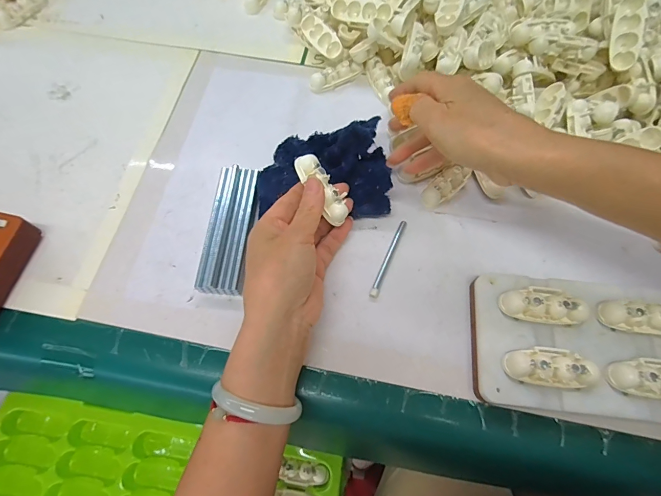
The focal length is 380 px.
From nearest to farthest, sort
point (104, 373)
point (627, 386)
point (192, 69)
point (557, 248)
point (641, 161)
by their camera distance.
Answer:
point (641, 161) → point (627, 386) → point (104, 373) → point (557, 248) → point (192, 69)

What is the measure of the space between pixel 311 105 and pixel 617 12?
295 mm

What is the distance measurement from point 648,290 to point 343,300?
24.8cm

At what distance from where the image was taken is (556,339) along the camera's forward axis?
0.291 metres

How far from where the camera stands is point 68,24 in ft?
1.492

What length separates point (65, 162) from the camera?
1.234 ft

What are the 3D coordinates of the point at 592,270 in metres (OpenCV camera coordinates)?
(0.226, 0.020, 0.329)

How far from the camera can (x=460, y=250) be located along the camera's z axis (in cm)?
33.8

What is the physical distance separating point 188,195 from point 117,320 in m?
0.127

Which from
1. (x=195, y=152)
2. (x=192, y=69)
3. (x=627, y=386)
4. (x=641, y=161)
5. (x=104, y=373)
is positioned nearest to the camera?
(x=641, y=161)

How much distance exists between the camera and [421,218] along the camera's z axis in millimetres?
349

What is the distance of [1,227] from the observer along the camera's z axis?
315mm

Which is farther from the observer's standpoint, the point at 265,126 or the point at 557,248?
the point at 265,126

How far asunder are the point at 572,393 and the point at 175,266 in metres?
0.327

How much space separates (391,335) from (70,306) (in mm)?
267

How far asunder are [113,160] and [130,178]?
29 millimetres

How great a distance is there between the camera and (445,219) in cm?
35.2

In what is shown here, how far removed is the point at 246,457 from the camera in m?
0.233

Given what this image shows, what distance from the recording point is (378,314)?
313 mm

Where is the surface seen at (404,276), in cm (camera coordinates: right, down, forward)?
(6.3, 2.4, 32.7)

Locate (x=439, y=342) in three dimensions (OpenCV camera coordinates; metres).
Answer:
(0.088, 0.076, 0.307)

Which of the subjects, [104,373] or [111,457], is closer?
[104,373]
